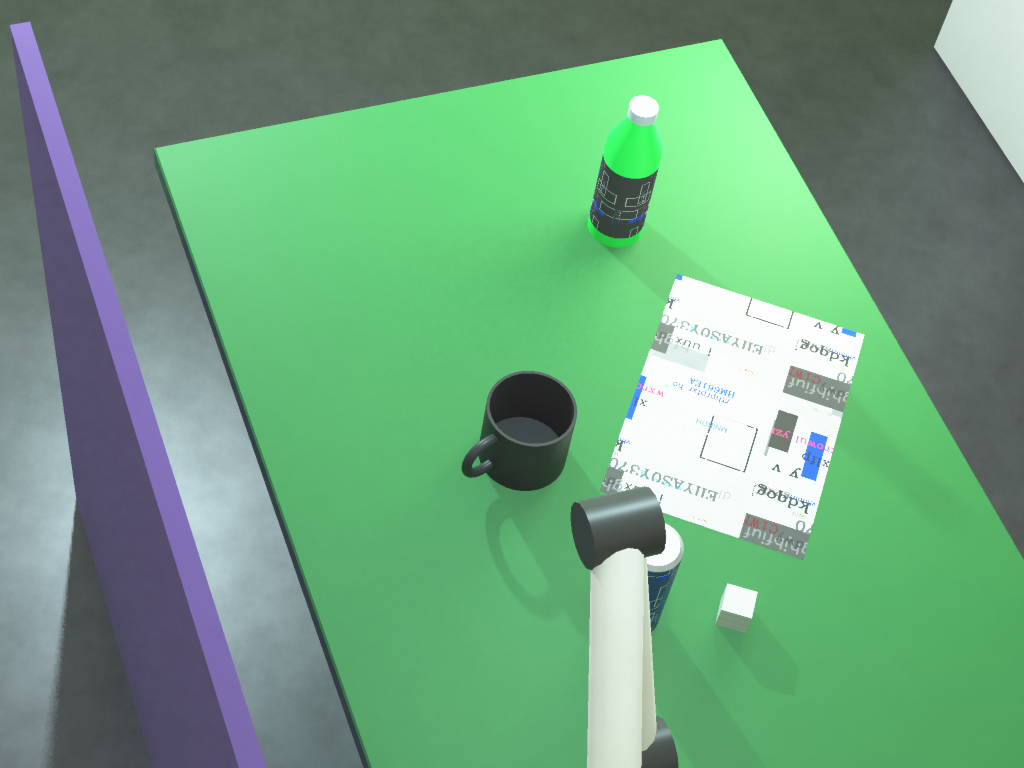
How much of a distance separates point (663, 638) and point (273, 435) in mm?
431

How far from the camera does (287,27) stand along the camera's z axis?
3.149m

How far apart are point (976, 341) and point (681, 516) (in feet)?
3.951

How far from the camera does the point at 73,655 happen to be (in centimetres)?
245.7

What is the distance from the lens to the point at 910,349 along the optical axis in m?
2.905

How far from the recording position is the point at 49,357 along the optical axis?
271.9cm

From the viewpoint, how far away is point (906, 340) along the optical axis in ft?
9.560

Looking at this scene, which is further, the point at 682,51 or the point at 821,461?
the point at 682,51

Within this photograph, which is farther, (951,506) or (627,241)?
(627,241)

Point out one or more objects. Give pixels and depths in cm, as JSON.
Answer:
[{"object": "block", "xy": [736, 608], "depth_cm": 178.7}]

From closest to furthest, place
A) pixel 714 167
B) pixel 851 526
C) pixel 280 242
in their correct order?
pixel 851 526 → pixel 280 242 → pixel 714 167

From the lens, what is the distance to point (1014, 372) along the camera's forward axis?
290.2cm

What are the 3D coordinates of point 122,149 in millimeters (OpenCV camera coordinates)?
(-606, -365, 2957)

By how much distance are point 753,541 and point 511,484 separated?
244mm

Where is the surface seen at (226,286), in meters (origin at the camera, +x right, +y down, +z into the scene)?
(-0.296, -0.101, 1.974)

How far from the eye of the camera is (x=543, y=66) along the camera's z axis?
10.379 ft

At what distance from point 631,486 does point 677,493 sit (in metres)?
0.046

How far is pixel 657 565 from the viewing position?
1683 mm
